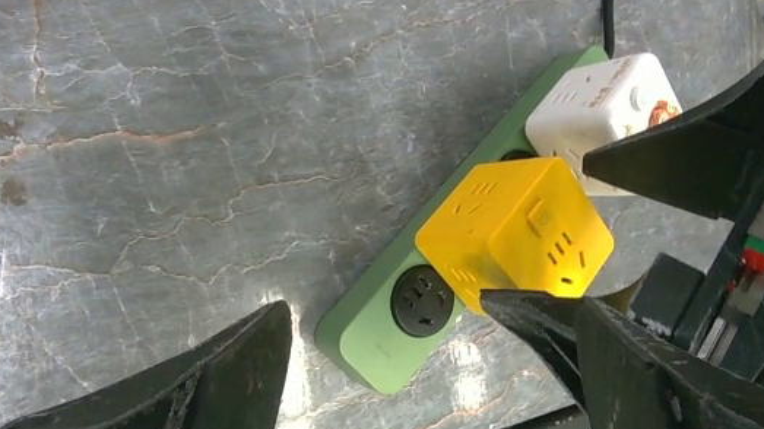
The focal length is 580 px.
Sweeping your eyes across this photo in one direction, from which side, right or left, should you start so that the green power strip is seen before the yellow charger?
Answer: Left.
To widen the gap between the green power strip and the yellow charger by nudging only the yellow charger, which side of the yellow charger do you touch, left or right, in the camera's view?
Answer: Left.
